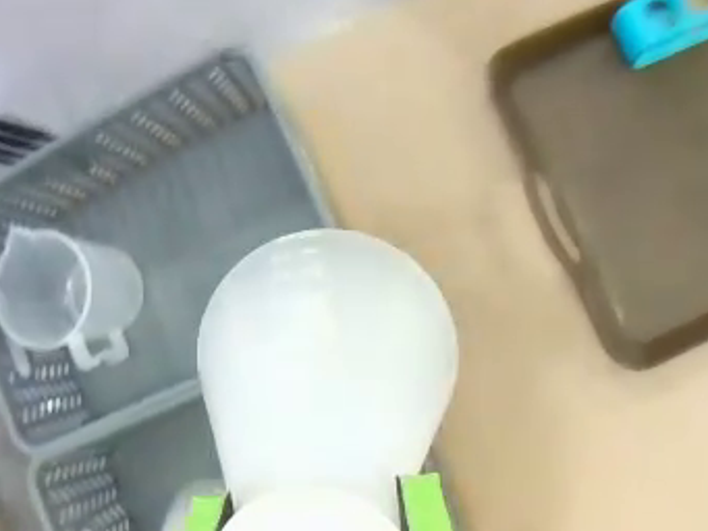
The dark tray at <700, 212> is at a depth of 60.4 centimeters.
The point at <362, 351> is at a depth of 18.3 centimeters.
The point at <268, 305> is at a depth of 19.8 centimeters.
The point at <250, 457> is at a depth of 15.3 centimeters.
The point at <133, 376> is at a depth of 66.5 centimeters.
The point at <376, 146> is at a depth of 65.5 centimeters.
